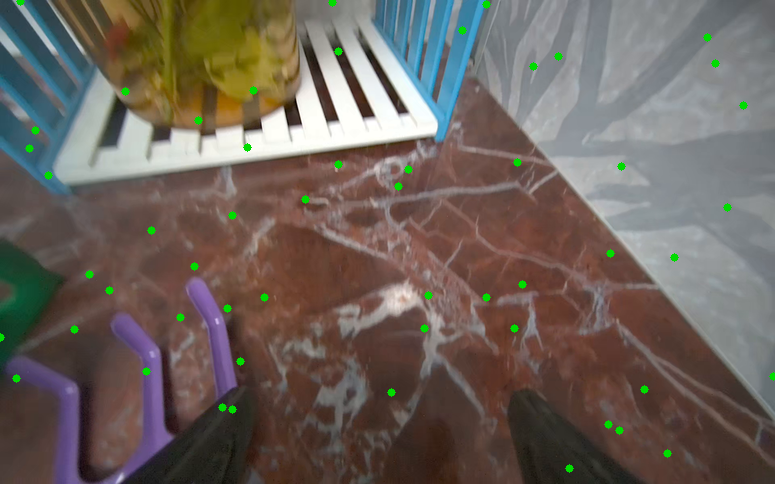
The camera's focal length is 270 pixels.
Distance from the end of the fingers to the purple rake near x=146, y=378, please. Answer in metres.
0.115 meters
